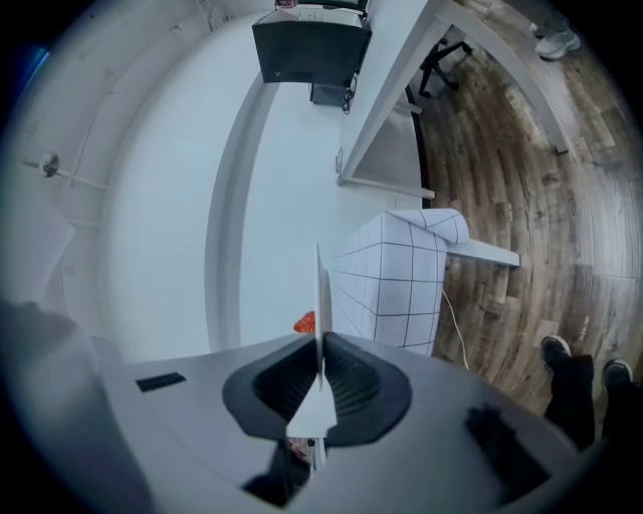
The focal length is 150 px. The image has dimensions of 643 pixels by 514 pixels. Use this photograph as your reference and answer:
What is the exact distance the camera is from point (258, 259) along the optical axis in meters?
0.888

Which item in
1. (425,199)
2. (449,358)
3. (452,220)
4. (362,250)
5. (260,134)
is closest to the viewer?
(452,220)

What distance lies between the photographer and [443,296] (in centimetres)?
83.1

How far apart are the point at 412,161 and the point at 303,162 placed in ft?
2.782

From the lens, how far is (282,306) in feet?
2.966

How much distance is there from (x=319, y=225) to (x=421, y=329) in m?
0.775

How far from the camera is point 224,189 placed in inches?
32.41

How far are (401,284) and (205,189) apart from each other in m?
1.066

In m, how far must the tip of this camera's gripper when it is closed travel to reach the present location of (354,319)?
0.312

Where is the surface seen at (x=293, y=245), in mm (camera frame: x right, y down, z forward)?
(-180, -68, 908)

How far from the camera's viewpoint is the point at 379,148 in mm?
947

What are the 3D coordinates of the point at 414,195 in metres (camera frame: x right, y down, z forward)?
(0.670, -0.454, 0.975)

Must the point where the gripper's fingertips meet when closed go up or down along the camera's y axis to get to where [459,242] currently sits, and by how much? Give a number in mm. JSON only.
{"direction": "up", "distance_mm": 85}

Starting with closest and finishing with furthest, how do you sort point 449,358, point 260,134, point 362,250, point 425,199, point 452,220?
point 452,220
point 362,250
point 449,358
point 260,134
point 425,199

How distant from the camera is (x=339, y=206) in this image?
932mm

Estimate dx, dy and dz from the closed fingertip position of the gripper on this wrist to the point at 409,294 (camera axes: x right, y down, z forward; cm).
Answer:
(17.3, 2.1, 15.9)

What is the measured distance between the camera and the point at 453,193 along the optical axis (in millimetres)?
778

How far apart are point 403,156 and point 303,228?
964 mm

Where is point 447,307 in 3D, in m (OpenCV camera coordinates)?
(0.793, 0.327, 0.782)

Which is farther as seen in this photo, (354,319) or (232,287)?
(232,287)

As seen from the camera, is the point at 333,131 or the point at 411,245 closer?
the point at 411,245

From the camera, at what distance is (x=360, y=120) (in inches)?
19.11

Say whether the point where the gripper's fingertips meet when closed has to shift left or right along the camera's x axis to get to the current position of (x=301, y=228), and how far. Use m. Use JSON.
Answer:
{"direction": "left", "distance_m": 0.125}

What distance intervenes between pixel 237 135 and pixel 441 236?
4.189 feet

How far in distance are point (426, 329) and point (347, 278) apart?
0.917 ft

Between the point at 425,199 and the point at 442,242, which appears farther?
the point at 425,199

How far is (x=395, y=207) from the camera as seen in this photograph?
3.181ft
